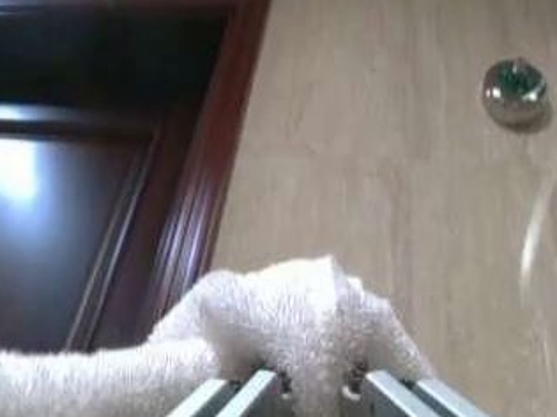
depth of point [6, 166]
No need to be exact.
About 1033 mm from the camera.
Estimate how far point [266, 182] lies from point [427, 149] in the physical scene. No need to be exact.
Around 229 mm.
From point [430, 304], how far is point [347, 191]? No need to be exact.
Straight line: 169 mm.
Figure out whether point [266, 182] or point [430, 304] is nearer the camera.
That's point [430, 304].
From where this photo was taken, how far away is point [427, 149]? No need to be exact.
Looks like 798 mm.
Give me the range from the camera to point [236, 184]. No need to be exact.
About 802 mm from the camera.
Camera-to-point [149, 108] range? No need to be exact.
Somewhere near 1078 mm.
